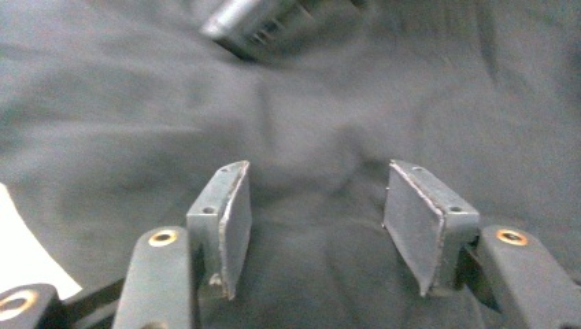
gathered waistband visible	False
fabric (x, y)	(137, 117)
